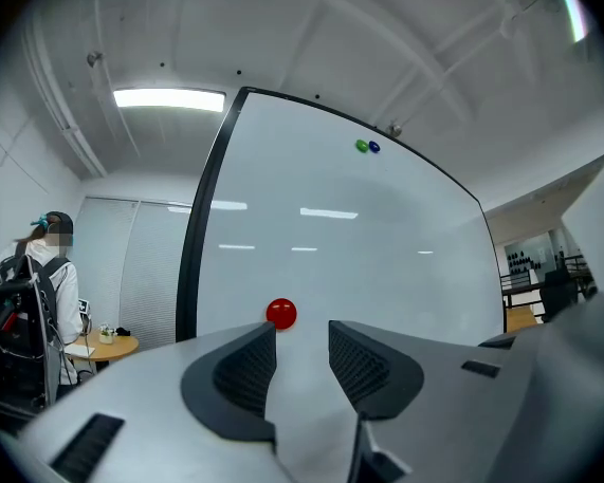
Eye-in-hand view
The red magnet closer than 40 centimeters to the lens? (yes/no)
Yes.
